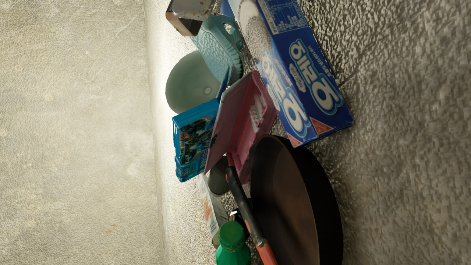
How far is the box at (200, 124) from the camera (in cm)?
68.9
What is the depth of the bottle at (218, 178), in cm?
76.6
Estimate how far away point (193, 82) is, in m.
0.759
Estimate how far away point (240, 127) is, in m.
0.570
